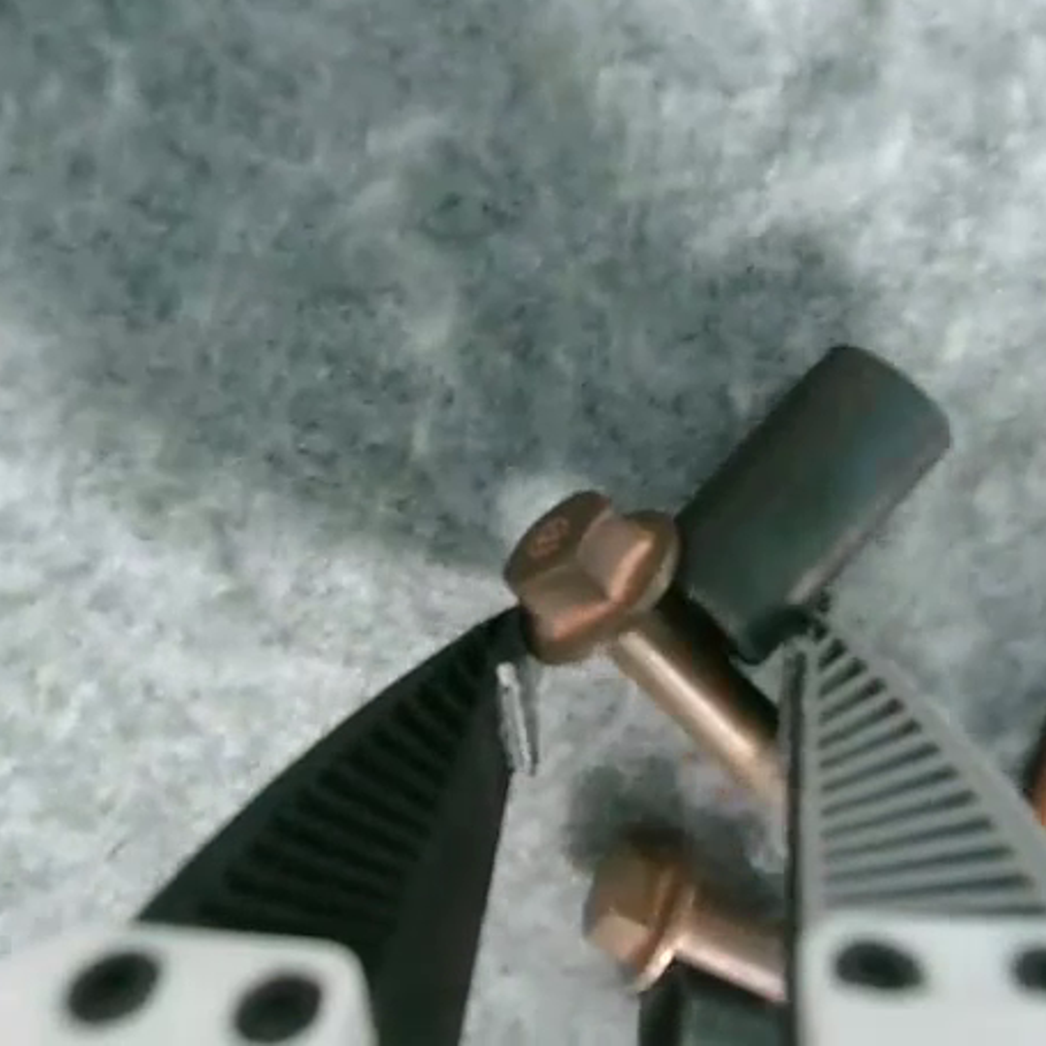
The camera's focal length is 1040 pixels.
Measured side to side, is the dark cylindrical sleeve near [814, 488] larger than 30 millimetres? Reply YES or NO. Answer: NO
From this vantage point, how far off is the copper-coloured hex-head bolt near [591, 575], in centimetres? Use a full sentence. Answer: Looking through the camera, the copper-coloured hex-head bolt near [591, 575] is about 10.1 centimetres away.
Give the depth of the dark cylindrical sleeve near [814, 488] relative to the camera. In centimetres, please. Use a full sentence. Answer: The dark cylindrical sleeve near [814, 488] lies at roughly 11.5 centimetres from the camera.
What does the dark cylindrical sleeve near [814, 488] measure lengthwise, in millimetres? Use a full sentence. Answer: The longest side of the dark cylindrical sleeve near [814, 488] is approximately 34 millimetres.
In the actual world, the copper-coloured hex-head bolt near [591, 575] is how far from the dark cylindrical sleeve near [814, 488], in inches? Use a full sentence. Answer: distance from the copper-coloured hex-head bolt near [591, 575] to the dark cylindrical sleeve near [814, 488] is roughly 1.2 inches
